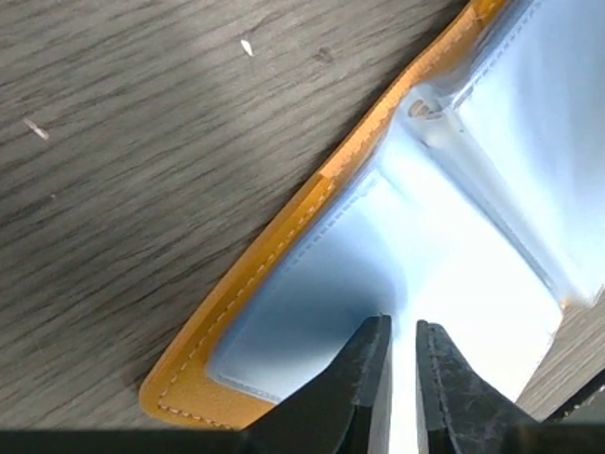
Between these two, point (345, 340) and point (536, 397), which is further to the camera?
point (536, 397)

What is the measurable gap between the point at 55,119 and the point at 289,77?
39mm

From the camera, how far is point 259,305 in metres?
0.129

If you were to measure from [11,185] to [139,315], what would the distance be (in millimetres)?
33

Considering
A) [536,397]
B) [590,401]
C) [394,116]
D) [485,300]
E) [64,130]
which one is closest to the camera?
[64,130]

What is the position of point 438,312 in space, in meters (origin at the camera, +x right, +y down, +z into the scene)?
(0.034, 0.022, 0.157)

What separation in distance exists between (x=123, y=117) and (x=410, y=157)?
5.5cm

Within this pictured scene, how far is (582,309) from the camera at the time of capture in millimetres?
205

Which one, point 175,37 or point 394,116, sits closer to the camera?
point 175,37

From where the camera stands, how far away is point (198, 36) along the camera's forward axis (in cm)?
10.7

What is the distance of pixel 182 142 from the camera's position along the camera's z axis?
0.370 ft

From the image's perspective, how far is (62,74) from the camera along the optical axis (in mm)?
100

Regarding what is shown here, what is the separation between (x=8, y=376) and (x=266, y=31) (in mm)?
73

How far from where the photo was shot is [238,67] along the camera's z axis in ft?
0.367

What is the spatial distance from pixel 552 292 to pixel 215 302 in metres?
0.102

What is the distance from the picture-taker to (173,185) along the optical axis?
0.378 ft

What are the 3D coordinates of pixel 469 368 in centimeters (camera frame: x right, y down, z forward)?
(2.8, 2.4, 10.4)

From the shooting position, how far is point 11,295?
0.110 m

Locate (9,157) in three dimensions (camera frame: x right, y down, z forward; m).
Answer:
(-0.042, -0.010, 0.102)

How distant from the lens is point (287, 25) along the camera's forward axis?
0.113 metres

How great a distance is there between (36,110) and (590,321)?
0.185 metres

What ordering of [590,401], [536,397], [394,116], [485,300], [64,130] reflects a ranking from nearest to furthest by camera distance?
[64,130] < [394,116] < [485,300] < [536,397] < [590,401]

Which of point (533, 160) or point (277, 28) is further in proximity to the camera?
point (533, 160)
